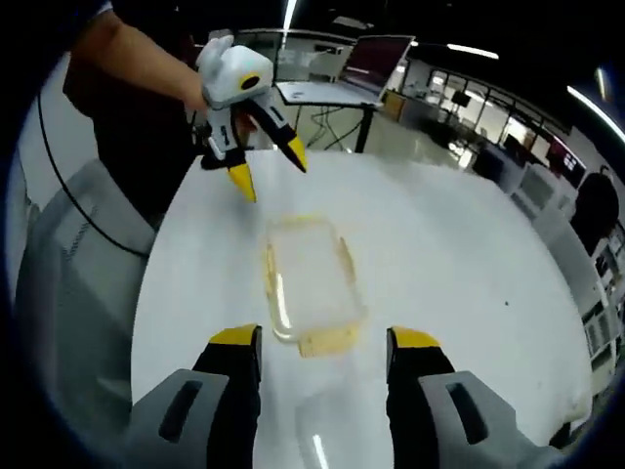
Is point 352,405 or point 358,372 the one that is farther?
point 358,372

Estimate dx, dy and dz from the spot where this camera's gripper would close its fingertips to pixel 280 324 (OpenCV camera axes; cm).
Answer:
(-5.4, 3.8, 7.9)

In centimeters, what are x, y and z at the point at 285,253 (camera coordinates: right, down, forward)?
(-4.7, 2.1, 27.2)

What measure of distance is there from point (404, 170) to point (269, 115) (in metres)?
0.426

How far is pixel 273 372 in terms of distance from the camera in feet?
0.558

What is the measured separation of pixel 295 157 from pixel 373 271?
0.183 m

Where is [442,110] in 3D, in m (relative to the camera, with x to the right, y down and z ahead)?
(2.794, -2.906, 3.474)

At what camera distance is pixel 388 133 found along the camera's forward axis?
329.1cm

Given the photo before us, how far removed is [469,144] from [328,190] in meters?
4.887

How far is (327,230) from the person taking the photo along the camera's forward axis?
31.4cm

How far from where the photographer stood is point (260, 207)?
32.8 centimetres

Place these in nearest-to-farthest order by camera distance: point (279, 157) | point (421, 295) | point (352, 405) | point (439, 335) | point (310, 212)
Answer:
point (352, 405)
point (439, 335)
point (421, 295)
point (310, 212)
point (279, 157)

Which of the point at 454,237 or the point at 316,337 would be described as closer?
the point at 316,337

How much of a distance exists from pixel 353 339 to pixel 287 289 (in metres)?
0.095

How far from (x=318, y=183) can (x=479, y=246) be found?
1.222 feet

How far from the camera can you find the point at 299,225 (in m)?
0.313

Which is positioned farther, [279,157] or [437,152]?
[437,152]

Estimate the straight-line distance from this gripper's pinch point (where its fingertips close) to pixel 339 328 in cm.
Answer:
9.7

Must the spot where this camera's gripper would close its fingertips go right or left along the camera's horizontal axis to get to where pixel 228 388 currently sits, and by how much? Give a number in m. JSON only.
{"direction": "left", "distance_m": 0.044}

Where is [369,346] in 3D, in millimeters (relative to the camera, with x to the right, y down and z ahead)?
(54, 120, 202)

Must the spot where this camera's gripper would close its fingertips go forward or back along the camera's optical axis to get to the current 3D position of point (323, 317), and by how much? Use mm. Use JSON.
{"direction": "forward", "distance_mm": 92}

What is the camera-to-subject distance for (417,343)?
7.5 cm

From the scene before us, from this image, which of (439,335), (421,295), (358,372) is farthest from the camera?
(421,295)

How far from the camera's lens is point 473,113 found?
317.9 centimetres

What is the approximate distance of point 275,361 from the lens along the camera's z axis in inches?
7.03

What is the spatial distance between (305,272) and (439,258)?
22.9 centimetres

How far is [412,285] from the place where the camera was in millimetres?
266
